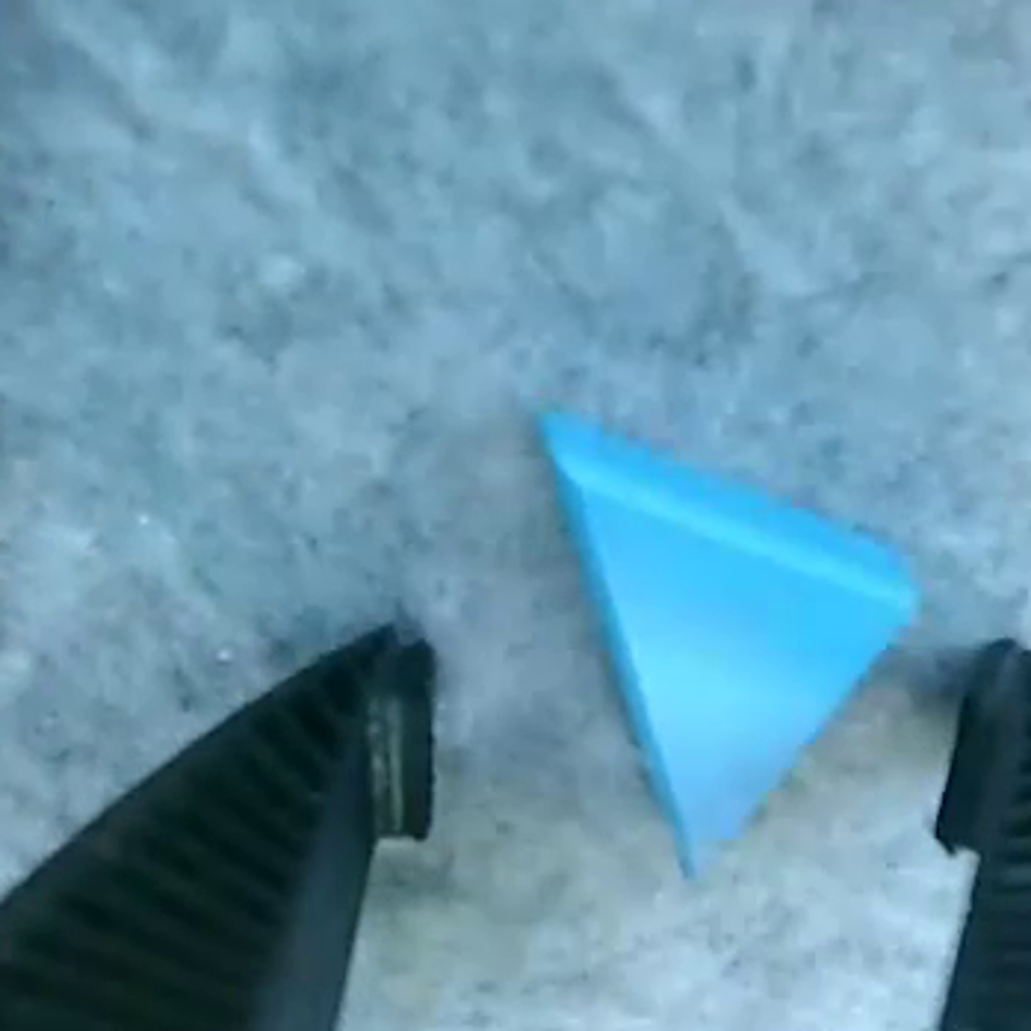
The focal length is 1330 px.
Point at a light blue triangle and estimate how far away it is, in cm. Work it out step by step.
Location: (737, 607)
Opposite edges: (610, 645), (896, 550)
Apparent span = sqrt((896 - 610)^2 + (645 - 550)^2) = 301 px
True span: about 2.5 cm
Distance from the camera = focal length * true span / apparent span = 1330 * 2.5 / 301 = 11.0 cm
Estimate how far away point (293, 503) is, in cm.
11.0
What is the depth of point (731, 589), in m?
0.106
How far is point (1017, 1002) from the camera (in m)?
0.081
